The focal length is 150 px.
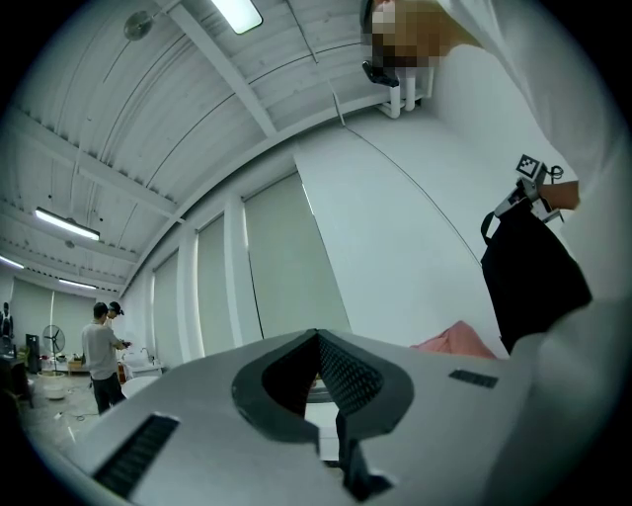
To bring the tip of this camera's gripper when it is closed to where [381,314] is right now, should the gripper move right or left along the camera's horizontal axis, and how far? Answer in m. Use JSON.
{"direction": "right", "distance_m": 0.377}

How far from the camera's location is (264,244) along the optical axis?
144.0 centimetres

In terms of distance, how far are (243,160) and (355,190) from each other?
4.107ft

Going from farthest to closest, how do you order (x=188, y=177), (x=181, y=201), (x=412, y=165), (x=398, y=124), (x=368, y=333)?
1. (x=181, y=201)
2. (x=188, y=177)
3. (x=398, y=124)
4. (x=412, y=165)
5. (x=368, y=333)

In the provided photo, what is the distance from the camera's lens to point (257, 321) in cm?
122.1

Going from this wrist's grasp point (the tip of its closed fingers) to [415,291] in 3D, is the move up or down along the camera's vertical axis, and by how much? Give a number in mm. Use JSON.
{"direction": "down", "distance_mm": 164}

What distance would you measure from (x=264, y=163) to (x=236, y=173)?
1.459 ft

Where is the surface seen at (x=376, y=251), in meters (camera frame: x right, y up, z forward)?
(0.388, 0.010, 0.879)

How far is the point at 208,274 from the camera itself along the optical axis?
1650 mm

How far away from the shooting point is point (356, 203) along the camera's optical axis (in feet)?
3.33

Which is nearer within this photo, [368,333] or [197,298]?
[368,333]

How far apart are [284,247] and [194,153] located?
1.57m

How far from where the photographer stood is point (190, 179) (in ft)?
4.99

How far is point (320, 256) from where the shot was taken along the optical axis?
1.22 metres

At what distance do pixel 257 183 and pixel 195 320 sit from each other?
6.146ft

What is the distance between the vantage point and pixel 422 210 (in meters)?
0.86

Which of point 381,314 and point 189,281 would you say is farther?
point 189,281

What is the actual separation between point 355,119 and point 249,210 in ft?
5.33

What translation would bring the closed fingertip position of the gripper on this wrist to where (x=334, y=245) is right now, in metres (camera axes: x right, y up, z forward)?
(0.125, 0.103, 0.849)

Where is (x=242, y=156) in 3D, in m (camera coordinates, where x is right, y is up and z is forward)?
(-0.760, 1.033, 1.346)

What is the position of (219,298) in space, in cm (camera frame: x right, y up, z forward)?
(-105.8, -51.7, 148.7)

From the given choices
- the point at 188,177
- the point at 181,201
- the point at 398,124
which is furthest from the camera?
the point at 181,201

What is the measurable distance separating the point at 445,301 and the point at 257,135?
2.20 m

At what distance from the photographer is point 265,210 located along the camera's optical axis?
5.135ft

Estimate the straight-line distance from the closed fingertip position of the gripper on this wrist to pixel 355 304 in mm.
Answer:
778

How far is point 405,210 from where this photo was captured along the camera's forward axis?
0.89 meters

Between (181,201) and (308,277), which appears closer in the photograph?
(308,277)
